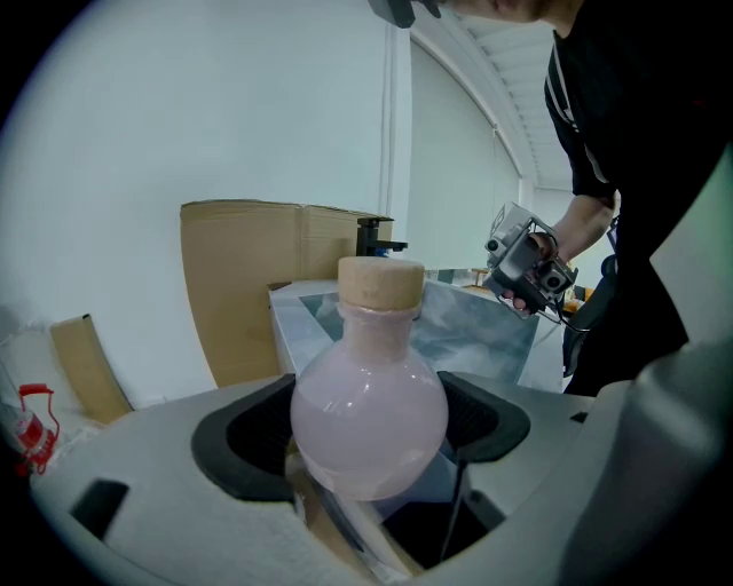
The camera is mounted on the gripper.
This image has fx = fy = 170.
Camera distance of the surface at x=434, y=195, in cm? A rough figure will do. 100 cm
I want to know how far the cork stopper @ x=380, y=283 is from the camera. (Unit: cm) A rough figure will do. 6 cm
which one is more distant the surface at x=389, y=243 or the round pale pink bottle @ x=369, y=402 The surface at x=389, y=243
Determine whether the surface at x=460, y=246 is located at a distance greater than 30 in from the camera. Yes
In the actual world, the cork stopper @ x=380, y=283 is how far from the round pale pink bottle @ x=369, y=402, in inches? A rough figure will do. 2 in
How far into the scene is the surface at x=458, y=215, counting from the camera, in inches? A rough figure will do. 48 in
